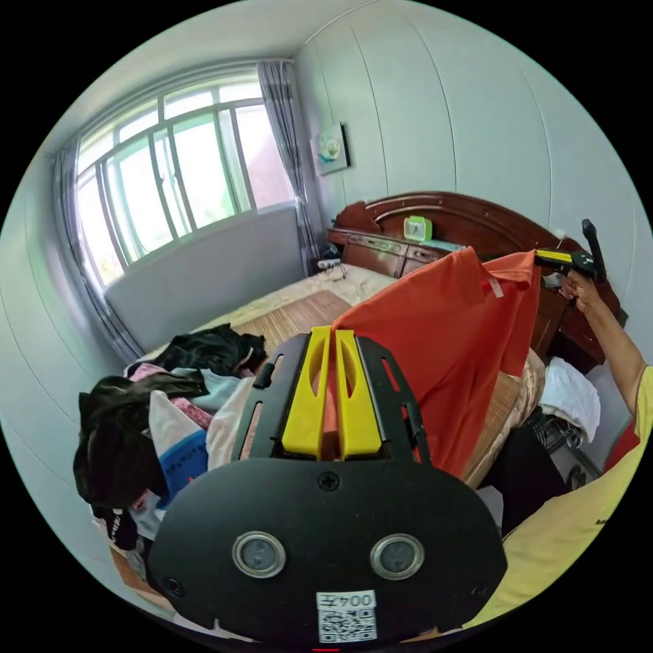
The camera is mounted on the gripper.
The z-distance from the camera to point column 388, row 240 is 1.3 meters.
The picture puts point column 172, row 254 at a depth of 1.4 meters.
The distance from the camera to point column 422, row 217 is 1.1 meters.
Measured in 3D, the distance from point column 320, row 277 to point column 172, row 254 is 1.5 meters.
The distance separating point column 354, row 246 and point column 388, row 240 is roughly 0.4 meters.
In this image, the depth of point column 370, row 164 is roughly 1.2 meters.
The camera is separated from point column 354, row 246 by 1.6 meters.
